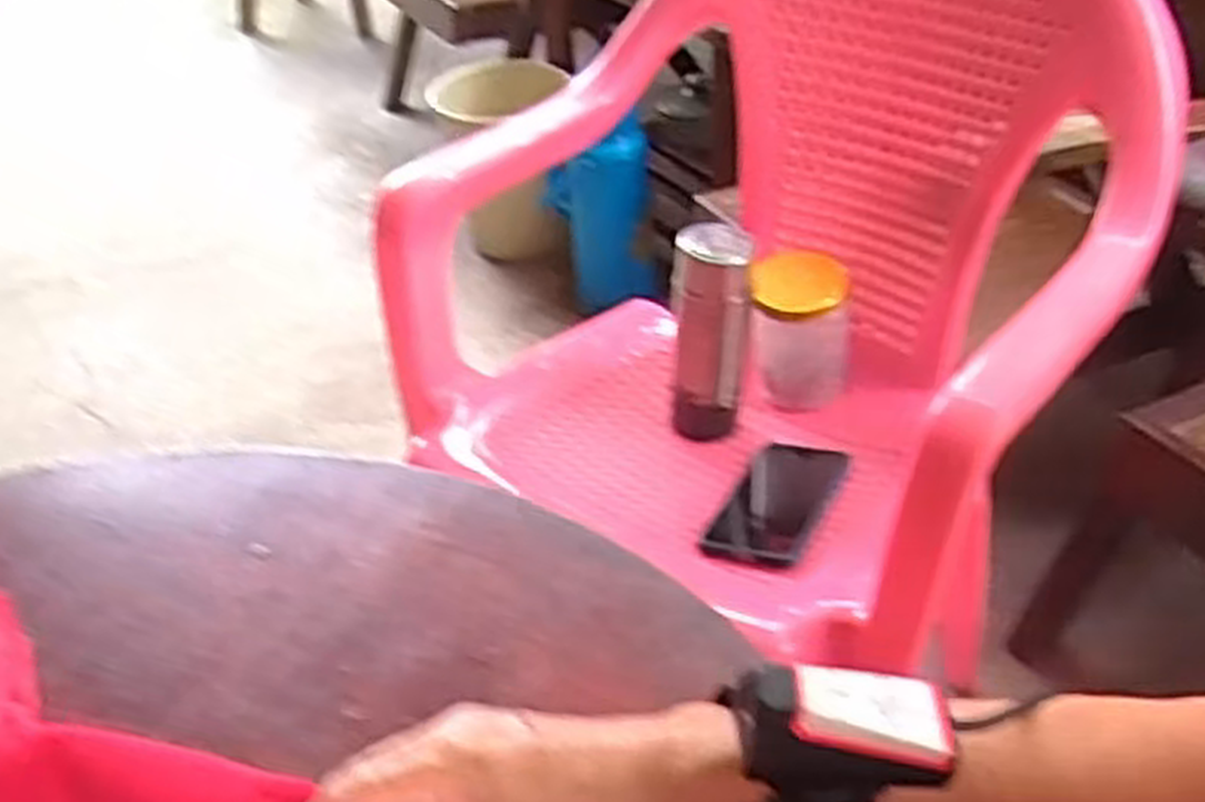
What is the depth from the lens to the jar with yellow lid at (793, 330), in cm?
98.4
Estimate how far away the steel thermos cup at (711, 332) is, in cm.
91.9
